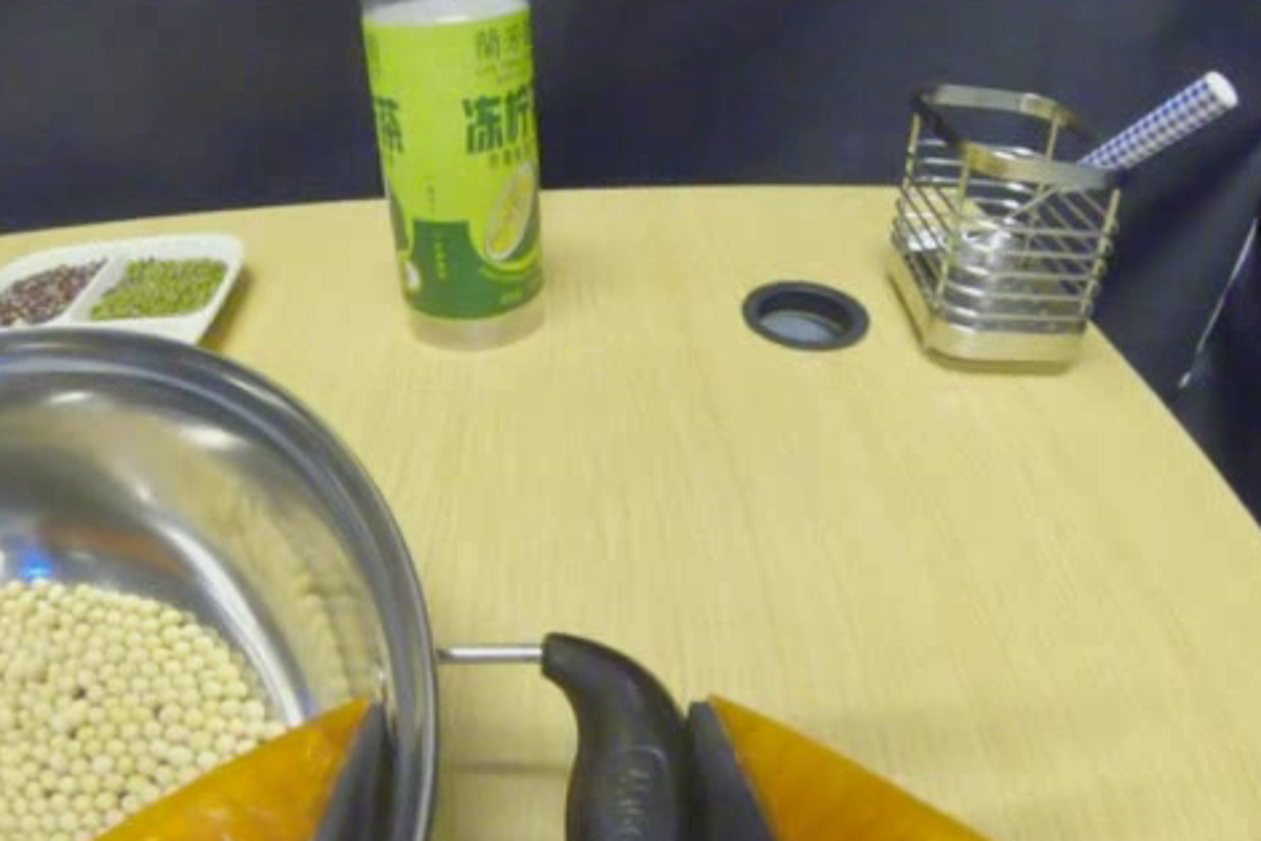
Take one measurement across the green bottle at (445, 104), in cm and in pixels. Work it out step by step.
Physical span ≈ 5.9 cm
Opposite edges: (374, 112), (534, 94)
Span in the image = √((534 − 374)² + (112 − 94)²) = 161 px
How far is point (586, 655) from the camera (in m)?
0.149
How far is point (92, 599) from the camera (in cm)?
22.8
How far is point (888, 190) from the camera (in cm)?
47.7
